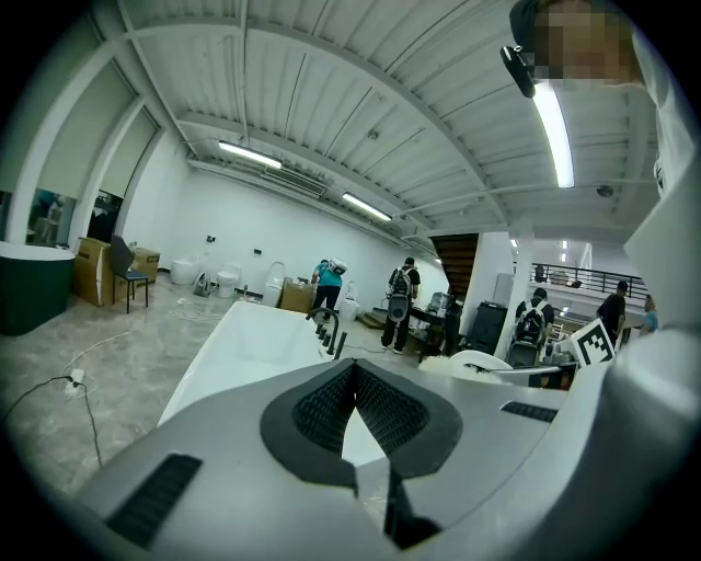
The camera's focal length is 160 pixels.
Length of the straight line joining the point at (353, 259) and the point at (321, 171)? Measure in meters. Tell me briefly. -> Measured in 3D, the distance from the point at (353, 259) to the point at (321, 171) is 2.31 metres.
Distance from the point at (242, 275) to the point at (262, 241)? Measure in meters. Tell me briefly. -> The distance from the point at (262, 241) to the point at (242, 275) is 0.87 metres.
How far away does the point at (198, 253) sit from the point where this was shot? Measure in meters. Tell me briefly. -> Seen from the camera, the point at (198, 253) lies at a depth of 2.74 metres.
